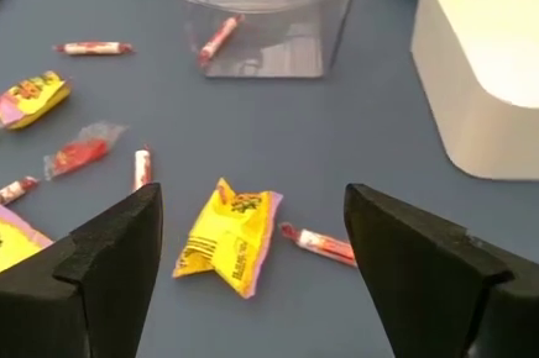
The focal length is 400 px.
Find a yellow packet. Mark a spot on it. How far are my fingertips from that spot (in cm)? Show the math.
Where the fingertips would meet: at (255, 209), depth: about 11.0 cm
Yellow packet: at (228, 237), depth: about 25.7 cm
Forward = object depth - fingertip depth = 25.7 - 11.0 = 14.7 cm
Right of the fingertips: about -0.4 cm
Down from the fingertips: about 4.4 cm
Total distance = sqrt(forward^2 + right^2 + down^2) = sqrt(14.7^2 + (-0.4)^2 + 4.4^2) = 15.3 cm
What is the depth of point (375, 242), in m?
0.09
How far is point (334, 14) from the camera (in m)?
0.33
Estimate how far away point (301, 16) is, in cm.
32.9
